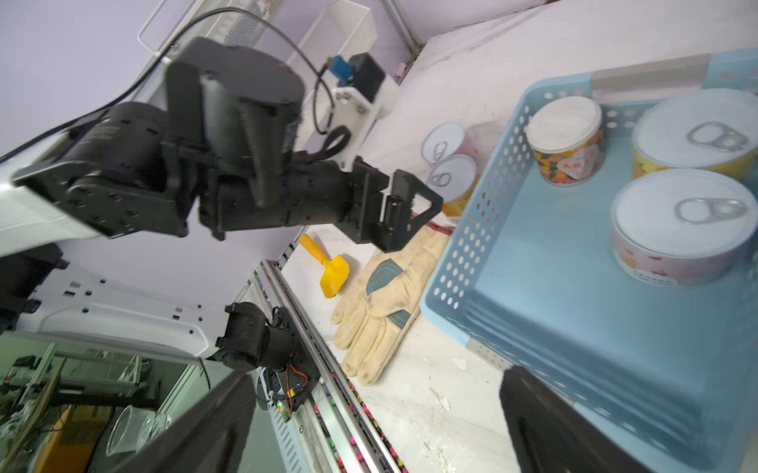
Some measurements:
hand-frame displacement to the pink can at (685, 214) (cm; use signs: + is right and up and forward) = (23.7, 0.7, 12.7)
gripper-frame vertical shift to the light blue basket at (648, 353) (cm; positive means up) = -10.0
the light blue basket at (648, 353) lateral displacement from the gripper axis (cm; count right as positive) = 23.2
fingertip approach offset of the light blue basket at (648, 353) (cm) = 9.7
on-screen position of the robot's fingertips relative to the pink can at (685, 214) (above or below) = below
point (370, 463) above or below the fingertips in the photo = below
